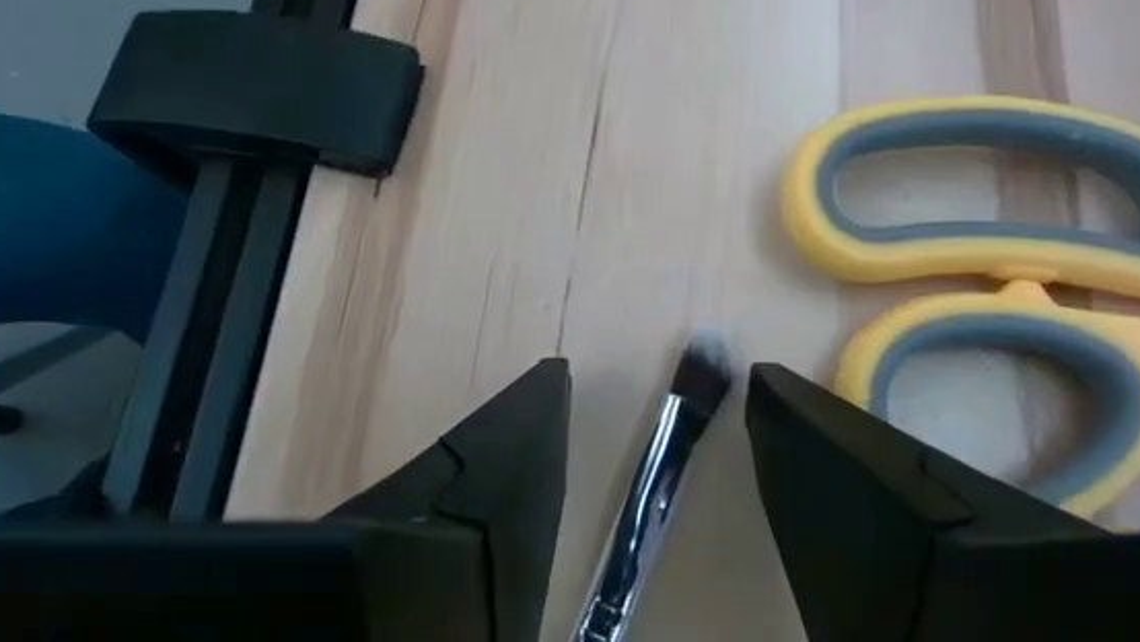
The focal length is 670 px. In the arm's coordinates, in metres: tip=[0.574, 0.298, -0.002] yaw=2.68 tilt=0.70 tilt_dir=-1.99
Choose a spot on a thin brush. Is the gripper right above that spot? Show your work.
Thin brush: at (665, 441)
Spot straight below the gripper: (663, 389)
Gap right in the image ≈ 0.000 m
Gap up in the image ≈ -0.009 m
Image right, in the arm's axes = (cos(yaw), sin(yaw)) = (cos(2.68), sin(2.68)) = (-0.895, 0.445)
Image up, in the arm's axes = (-sin(yaw), cos(yaw)) = (-0.445, -0.895)
Move = gap right × image right + gap up × image up = 0.000 × (-0.895, 0.445) + (-0.009) × (-0.445, -0.895) = (0.004, 0.008) m
Goal = tip + move = (0.574, 0.298) + (0.004, 0.008) = (0.578, 0.306) m
Length of the move = √(0.004² + 0.008²) = 0.009 m
Lined up (within 0.02 m)? 0.009 < 0.02, so yes
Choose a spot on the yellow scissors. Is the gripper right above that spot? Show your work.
Yellow scissors: at (1011, 293)
Spot straight below the gripper: (663, 389)
Gap right in the image ≈ 0.052 m
Gap up in the image ≈ 0.012 m
Image right, in the arm's axes = (cos(yaw), sin(yaw)) = (cos(2.68), sin(2.68)) = (-0.895, 0.445)
Image up, in the arm's axes = (-sin(yaw), cos(yaw)) = (-0.445, -0.895)
Move = gap right × image right + gap up × image up = 0.052 × (-0.895, 0.445) + 0.012 × (-0.445, -0.895) = (-0.052, 0.012) m
Goal = tip + move = (0.574, 0.298) + (-0.052, 0.012) = (0.522, 0.310) m
Length of the move = √((-0.052)² + 0.012²) = 0.053 m
Lined up (within 0.02 m)? 0.053 ≥ 0.02, so no
